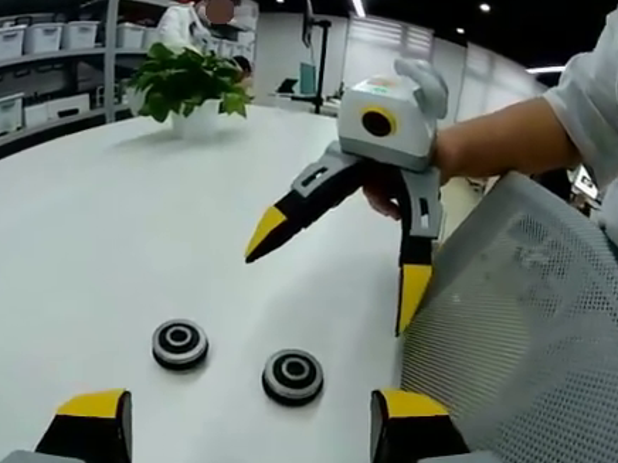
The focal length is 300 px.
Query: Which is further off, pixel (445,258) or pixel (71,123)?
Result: Pixel (71,123) is further away.
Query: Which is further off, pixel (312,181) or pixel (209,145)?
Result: Pixel (209,145) is further away.
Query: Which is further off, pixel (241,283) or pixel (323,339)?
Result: Pixel (241,283) is further away.
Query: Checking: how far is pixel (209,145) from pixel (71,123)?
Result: Approximately 2.274 meters.
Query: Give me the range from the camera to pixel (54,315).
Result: 0.193 meters, roughly.
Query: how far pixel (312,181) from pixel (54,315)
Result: 0.264 meters
